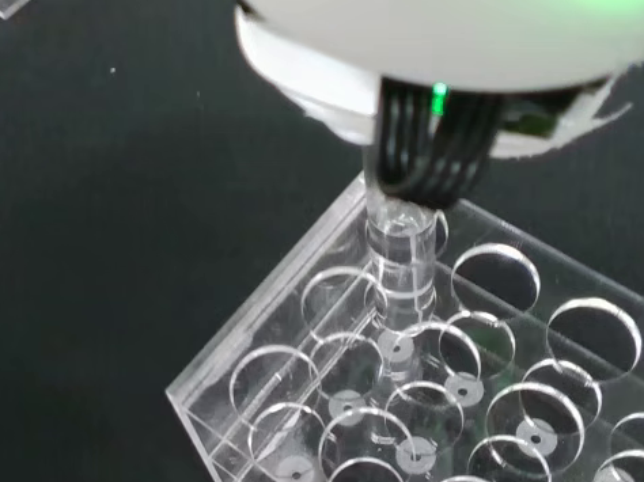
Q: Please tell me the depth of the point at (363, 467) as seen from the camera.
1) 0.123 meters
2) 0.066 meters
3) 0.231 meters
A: 3)
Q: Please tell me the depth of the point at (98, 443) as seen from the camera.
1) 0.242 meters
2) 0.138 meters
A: 1)
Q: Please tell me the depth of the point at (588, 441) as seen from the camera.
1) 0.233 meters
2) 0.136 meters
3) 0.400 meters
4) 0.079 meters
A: 1)
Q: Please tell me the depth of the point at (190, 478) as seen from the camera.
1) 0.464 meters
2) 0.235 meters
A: 2)
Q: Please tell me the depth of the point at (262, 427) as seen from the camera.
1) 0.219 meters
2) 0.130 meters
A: 1)
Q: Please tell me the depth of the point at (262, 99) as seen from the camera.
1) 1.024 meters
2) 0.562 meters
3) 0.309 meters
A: 3)
